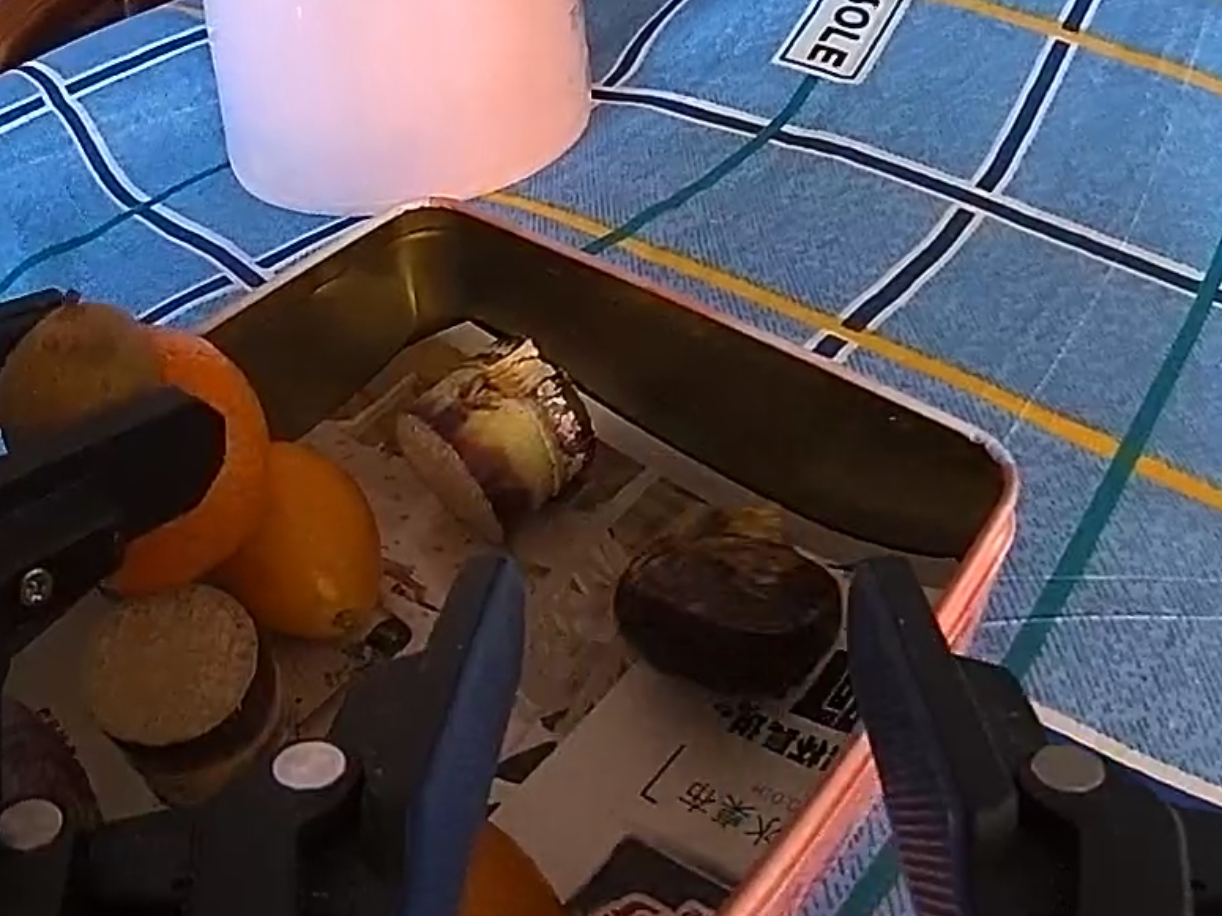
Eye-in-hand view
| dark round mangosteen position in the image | x=732, y=610 |
